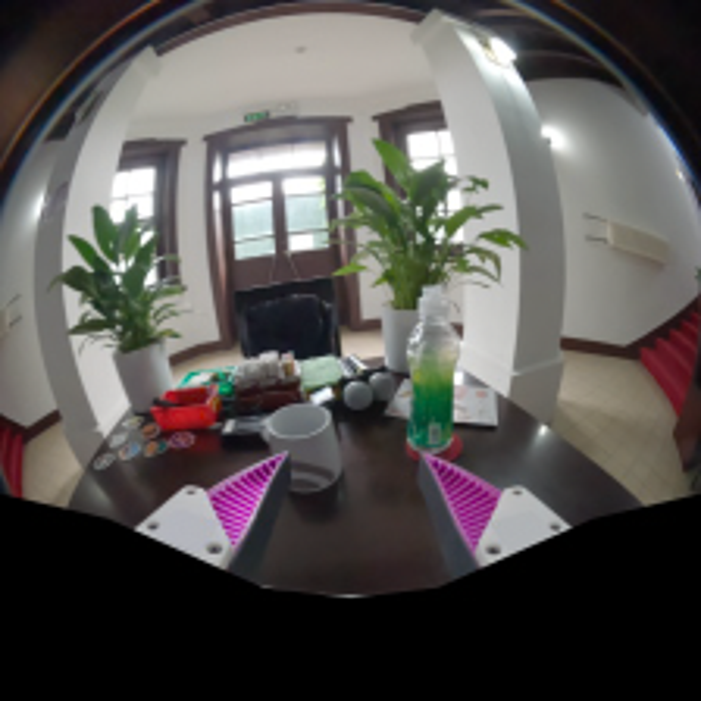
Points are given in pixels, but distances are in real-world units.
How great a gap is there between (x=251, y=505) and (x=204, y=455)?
1.283ft

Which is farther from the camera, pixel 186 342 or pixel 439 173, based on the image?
pixel 186 342

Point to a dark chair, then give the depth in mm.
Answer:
[289,320], 1008 mm

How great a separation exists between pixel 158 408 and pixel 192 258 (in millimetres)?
3326

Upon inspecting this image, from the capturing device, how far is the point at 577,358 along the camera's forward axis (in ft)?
7.169

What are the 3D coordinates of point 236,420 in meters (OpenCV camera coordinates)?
(-0.214, 0.133, 0.462)

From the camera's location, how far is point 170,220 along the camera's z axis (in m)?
2.643

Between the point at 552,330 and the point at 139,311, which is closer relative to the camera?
the point at 139,311

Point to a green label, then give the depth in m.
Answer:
(433, 380), 0.291 m

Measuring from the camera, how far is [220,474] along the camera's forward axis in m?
0.352

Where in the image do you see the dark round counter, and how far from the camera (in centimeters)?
[361,533], 25.6 centimeters

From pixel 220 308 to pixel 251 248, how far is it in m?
0.914

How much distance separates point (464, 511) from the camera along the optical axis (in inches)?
3.35

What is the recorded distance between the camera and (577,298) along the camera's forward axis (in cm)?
224.5

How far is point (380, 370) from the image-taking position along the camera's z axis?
0.538 m

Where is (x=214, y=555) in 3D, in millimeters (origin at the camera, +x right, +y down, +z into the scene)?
(-40, 60, 53)

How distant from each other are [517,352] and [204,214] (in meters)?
3.648

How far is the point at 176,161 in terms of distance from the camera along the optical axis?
2.369 metres

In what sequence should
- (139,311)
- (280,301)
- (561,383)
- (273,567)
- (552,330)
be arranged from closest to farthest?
(273,567) < (139,311) < (280,301) < (552,330) < (561,383)

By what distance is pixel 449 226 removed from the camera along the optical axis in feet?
1.708
